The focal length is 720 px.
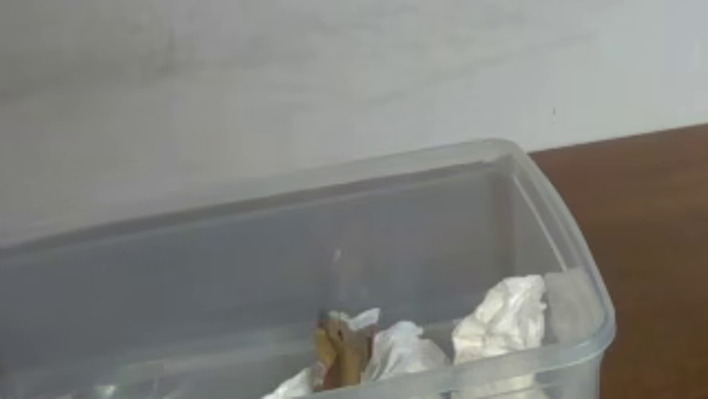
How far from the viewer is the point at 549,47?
58.9 centimetres

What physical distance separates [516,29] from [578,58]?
5.9 centimetres

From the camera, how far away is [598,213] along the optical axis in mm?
502

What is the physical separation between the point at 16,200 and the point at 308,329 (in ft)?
1.15

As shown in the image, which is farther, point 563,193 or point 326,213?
point 563,193

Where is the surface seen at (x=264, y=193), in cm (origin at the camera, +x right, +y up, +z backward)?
(-4.5, 0.2, -39.6)

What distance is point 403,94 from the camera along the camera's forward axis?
2.001 ft

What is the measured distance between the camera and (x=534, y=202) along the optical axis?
0.33 metres

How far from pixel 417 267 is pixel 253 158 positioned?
0.27 metres

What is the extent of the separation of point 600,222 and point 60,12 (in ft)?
1.41

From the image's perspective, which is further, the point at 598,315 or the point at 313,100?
the point at 313,100

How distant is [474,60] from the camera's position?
1.956 ft

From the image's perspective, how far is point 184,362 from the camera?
428 millimetres

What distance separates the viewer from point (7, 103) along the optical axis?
2.051ft

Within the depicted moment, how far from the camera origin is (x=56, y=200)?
658 mm

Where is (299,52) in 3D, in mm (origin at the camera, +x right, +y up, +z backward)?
(-39, 116, -600)

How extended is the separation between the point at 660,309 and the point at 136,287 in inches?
11.50

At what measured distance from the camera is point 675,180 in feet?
1.72

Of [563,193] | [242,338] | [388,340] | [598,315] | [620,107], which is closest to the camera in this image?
[598,315]

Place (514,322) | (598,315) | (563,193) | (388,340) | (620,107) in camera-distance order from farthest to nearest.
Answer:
(620,107) → (563,193) → (388,340) → (514,322) → (598,315)

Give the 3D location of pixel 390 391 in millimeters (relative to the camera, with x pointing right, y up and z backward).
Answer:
(12, -59, -221)

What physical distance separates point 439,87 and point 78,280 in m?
0.32

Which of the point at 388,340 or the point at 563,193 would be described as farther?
the point at 563,193
